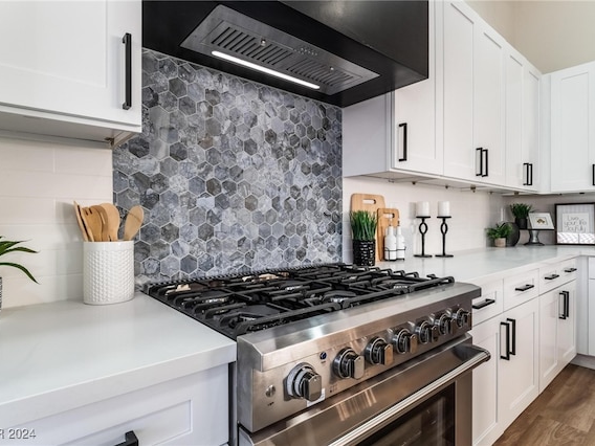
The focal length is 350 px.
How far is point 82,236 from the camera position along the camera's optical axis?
1.14 metres

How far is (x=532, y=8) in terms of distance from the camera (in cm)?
329

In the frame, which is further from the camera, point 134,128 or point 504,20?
point 504,20

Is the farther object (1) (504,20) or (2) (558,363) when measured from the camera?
(1) (504,20)

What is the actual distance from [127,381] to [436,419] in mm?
998

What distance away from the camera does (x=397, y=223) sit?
2.08 metres

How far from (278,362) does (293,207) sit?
104 cm

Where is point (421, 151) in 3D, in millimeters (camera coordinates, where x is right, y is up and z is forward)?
(622, 359, 1722)

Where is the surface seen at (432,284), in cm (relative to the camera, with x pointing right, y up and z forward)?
(49, -22, 124)

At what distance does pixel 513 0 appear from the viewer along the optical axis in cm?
341

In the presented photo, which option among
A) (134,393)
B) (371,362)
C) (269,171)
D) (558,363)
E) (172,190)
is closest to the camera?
(134,393)

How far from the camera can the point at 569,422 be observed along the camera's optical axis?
6.25ft

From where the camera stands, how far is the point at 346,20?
1.11m

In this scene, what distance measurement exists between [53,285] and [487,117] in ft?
7.90

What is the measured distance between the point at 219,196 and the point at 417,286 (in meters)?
0.83

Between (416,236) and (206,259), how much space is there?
4.66 ft

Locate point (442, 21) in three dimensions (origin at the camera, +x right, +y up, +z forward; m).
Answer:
(0.75, 1.04, 1.77)

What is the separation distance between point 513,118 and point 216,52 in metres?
2.26

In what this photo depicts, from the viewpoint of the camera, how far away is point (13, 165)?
3.40ft

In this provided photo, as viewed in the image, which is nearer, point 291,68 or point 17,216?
point 17,216

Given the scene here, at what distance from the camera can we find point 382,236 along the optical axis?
1.98 m

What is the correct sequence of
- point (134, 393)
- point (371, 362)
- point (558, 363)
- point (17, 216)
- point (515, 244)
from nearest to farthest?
point (134, 393)
point (371, 362)
point (17, 216)
point (558, 363)
point (515, 244)

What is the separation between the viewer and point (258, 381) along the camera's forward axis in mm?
685
